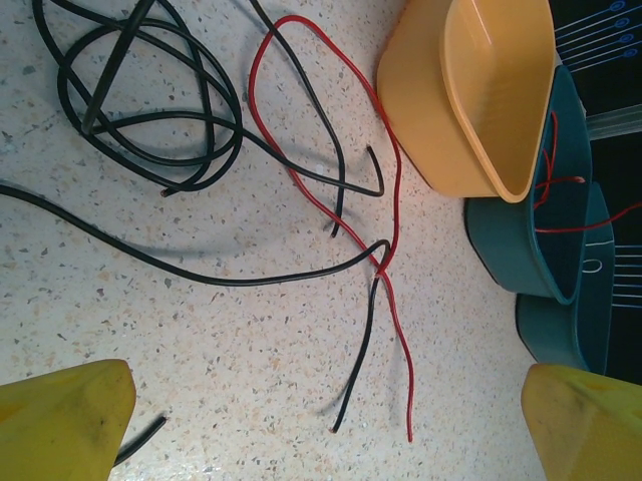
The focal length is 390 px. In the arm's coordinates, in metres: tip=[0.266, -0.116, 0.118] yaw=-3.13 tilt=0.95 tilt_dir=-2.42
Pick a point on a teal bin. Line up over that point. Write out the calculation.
Teal bin: pixel (527, 261)
Where the gripper would land: (147, 333)
Error right in the image ≈ 0.308 m
Error up in the image ≈ 0.038 m
Image right, in the arm's axes = (cos(yaw), sin(yaw)) = (cos(-3.13), sin(-3.13)) = (-1.000, -0.012)
Image up, in the arm's axes = (-sin(yaw), cos(yaw)) = (0.012, -1.000)
Move = error right × image right + error up × image up = 0.308 × (-1.000, -0.012) + 0.038 × (0.012, -1.000) = (-0.308, -0.042) m
Goal = tip + move = (0.266, -0.116) + (-0.308, -0.042) = (-0.042, -0.158) m
Distance to move = √((-0.308)² + (-0.042)²) = 0.311 m
Lined up before moving (within 0.02 m)? 0.311 ≥ 0.02, so no
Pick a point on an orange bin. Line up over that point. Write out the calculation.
Orange bin: pixel (466, 65)
Where the gripper would land: (147, 333)
Error right in the image ≈ 0.304 m
Error up in the image ≈ 0.237 m
Image right, in the arm's axes = (cos(yaw), sin(yaw)) = (cos(-3.13), sin(-3.13)) = (-1.000, -0.012)
Image up, in the arm's axes = (-sin(yaw), cos(yaw)) = (0.012, -1.000)
Move = error right × image right + error up × image up = 0.304 × (-1.000, -0.012) + 0.237 × (0.012, -1.000) = (-0.301, -0.241) m
Goal = tip + move = (0.266, -0.116) + (-0.301, -0.241) = (-0.035, -0.357) m
Distance to move = √((-0.301)² + (-0.241)²) = 0.386 m
Lined up before moving (within 0.02 m)? 0.386 ≥ 0.02, so no
